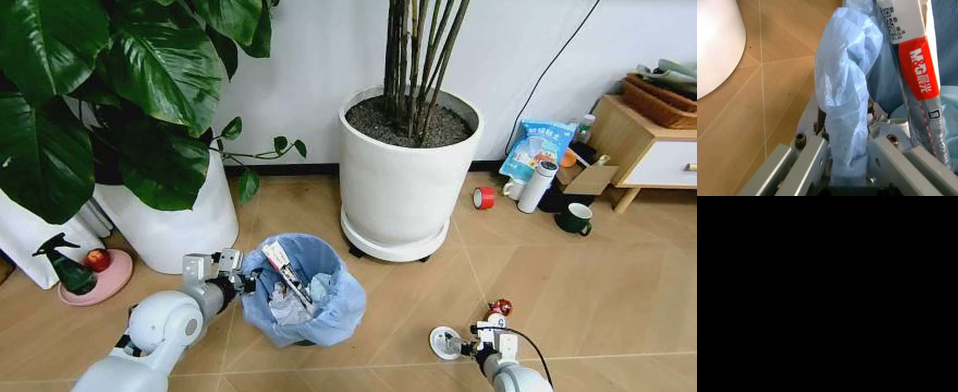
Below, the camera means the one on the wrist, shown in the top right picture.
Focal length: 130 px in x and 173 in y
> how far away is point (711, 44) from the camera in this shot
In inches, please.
12.4in
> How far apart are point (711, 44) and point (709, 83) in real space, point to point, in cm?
9.1cm
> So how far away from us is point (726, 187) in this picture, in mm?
312mm
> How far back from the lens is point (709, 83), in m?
0.357m
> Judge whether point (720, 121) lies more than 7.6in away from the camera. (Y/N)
Y
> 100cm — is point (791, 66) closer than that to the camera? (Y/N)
Y
